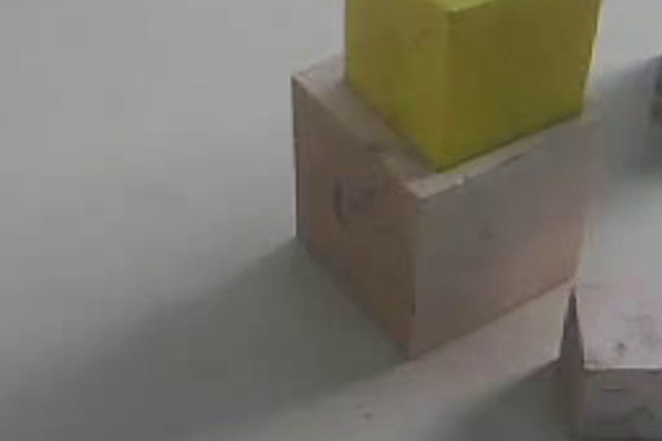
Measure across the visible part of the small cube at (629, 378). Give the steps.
True span ≈ 4.7 cm
Opposite edges: (620, 440), (641, 307)
Apparent span = √((641 - 620)² + (440 - 307)²) = 135 px
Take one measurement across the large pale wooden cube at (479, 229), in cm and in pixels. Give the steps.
True span ≈ 10.9 cm
Opposite edges: (297, 191), (579, 251)
Apparent span = √((579 - 297)² + (251 - 191)²) = 288 px
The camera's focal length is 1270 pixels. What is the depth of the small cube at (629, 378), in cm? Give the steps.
Distance = focal length · true span / apparent span = 1270 · 4.7 / 135 = 44.2 cm
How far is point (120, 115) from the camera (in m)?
0.560
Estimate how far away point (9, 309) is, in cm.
48.3
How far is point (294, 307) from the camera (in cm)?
48.7
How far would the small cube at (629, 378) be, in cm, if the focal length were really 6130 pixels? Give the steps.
Distance = focal length · true span / apparent span = 6130 · 4.7 / 135 = 213.4 cm
